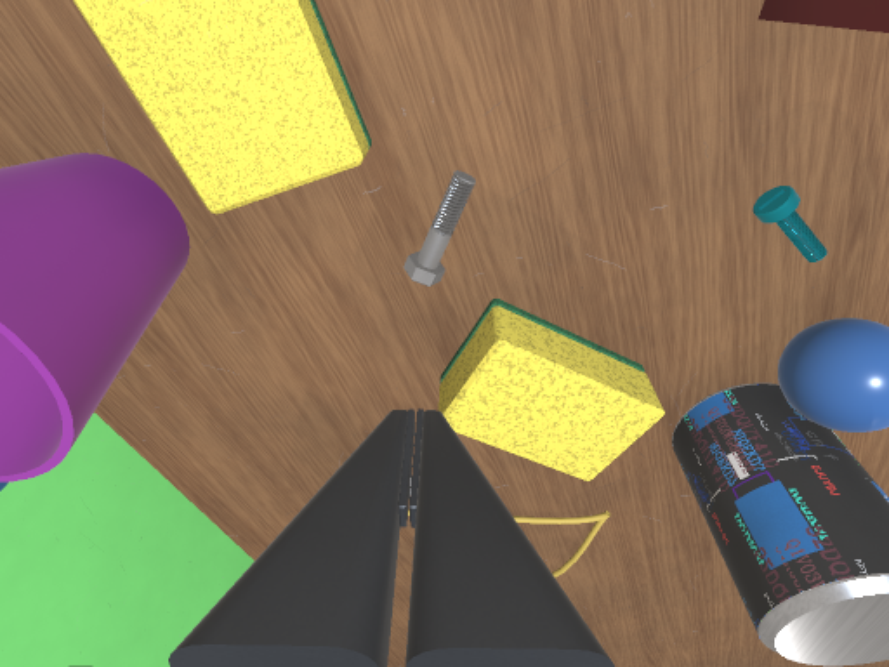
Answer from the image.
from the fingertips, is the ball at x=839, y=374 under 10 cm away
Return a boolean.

False

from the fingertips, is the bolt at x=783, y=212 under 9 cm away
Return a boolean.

False

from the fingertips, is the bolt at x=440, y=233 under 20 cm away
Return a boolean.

True

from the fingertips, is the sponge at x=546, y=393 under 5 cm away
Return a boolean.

False

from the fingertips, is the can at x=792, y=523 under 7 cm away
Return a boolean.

False

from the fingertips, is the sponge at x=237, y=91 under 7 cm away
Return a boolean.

False

